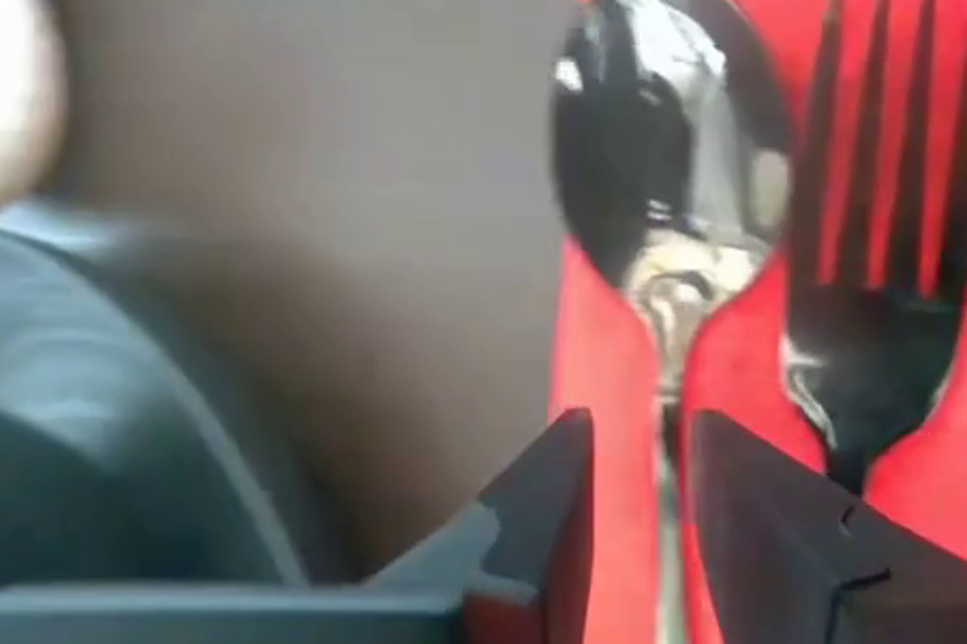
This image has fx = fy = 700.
In a copy of this image mirrored top-to-bottom, is the fork at (x=869, y=336) to the right or left of the spoon at (x=670, y=105)?
Answer: right
Tapping the spoon at (x=670, y=105) on its right side as the camera sees it: will that move the spoon at (x=670, y=105) away from the fork at (x=869, y=336)?
Answer: yes
Using the usual image convention with the origin at the top-left corner, which has a greater row index: the spoon at (x=670, y=105) or the fork at (x=869, y=336)?
Answer: the fork
